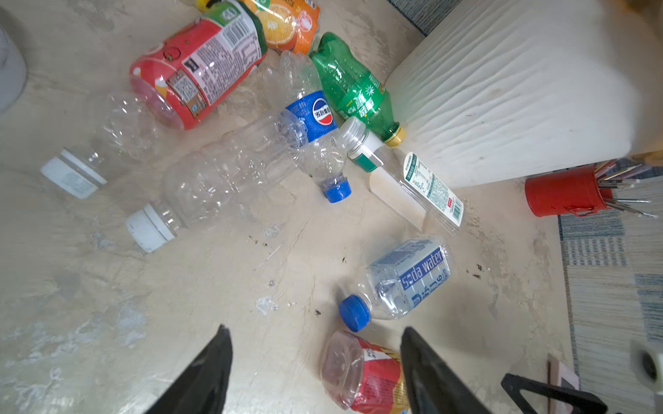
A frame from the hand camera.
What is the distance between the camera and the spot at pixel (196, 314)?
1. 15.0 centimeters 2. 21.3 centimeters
2. 21.3 centimeters

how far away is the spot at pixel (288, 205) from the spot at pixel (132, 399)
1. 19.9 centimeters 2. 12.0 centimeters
1. 19.9 centimeters

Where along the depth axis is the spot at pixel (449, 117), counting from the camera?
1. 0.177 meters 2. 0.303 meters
2. 0.303 meters

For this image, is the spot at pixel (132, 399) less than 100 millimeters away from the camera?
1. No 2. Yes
1. No

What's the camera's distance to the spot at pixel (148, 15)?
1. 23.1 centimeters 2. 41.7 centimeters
1. 23.1 centimeters

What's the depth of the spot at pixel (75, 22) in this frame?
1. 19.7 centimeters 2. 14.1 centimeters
1. 19.7 centimeters

